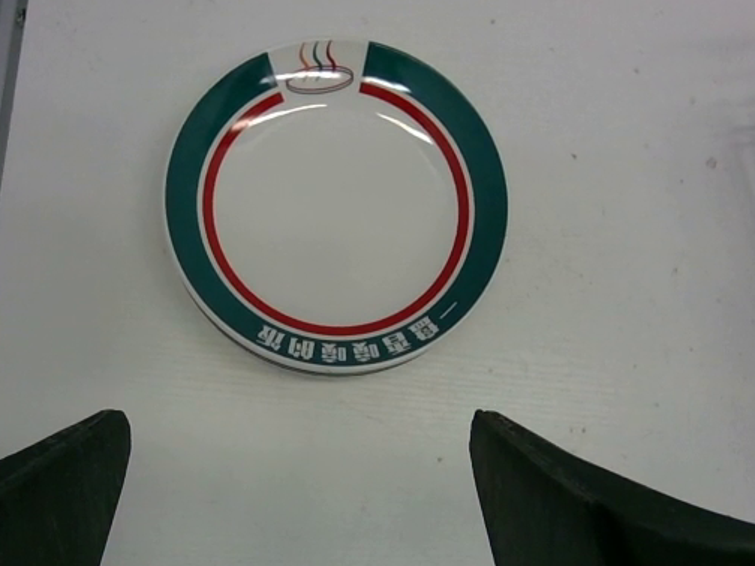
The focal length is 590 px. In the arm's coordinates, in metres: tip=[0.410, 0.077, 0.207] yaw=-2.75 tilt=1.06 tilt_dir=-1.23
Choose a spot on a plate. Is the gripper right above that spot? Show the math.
Plate: at (337, 183)
Spot straight below the gripper: (286, 445)
Error right in the image: about 0.032 m
Error up in the image: about 0.159 m
Image right, in the arm's axes = (cos(yaw), sin(yaw)) = (cos(-2.75), sin(-2.75)) = (-0.924, -0.382)
Image up, in the arm's axes = (-sin(yaw), cos(yaw)) = (0.382, -0.924)
Move = error right * image right + error up * image up = 0.032 * (-0.924, -0.382) + 0.159 * (0.382, -0.924) = (0.031, -0.159) m
Goal = tip + move = (0.410, 0.077) + (0.031, -0.159) = (0.441, -0.082) m
Distance to move = sqrt(0.031^2 + (-0.159)^2) = 0.162 m
Lined up (within 0.02 m)? 0.162 >= 0.02, so no
